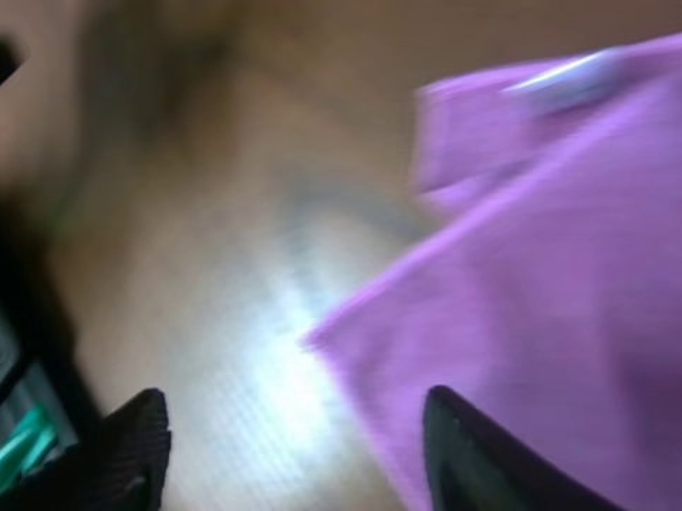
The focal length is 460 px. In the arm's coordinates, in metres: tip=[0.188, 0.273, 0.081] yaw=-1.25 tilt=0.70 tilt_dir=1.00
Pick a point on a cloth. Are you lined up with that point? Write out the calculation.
Cloth: at (607, 242)
Spot straight below the gripper: (404, 366)
Gap right in the picture ≈ 0.067 m
Gap up in the picture ≈ 0.044 m
Picture right, in the arm's axes = (cos(yaw), sin(yaw)) = (cos(-1.25), sin(-1.25)) = (0.315, -0.949)
Picture up, in the arm's axes = (-sin(yaw), cos(yaw)) = (0.949, 0.315)
Move = gap right × picture right + gap up × picture up = 0.067 × (0.315, -0.949) + 0.044 × (0.949, 0.315) = (0.063, -0.050) m
New position = tip + move = (0.188, 0.273) + (0.063, -0.050) = (0.251, 0.223) m
Length of the move = √(0.063² + (-0.050)²) = 0.080 m
Lined up (within 0.02 m)? 0.080 ≥ 0.02, so no
